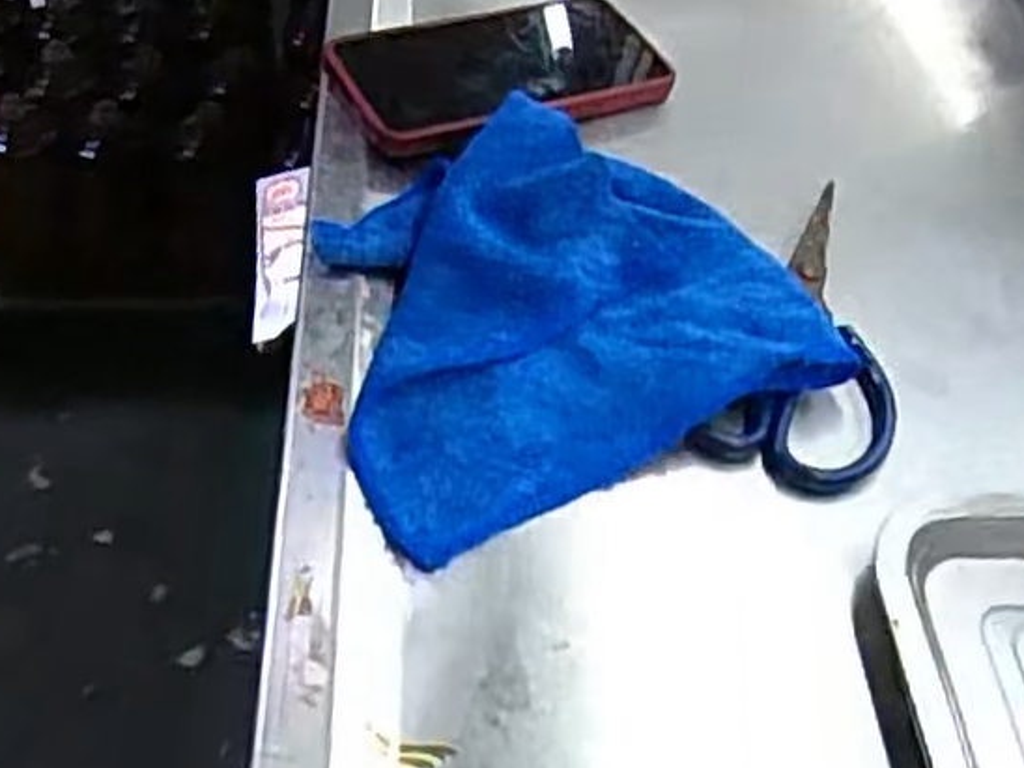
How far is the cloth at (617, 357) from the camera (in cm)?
50.8
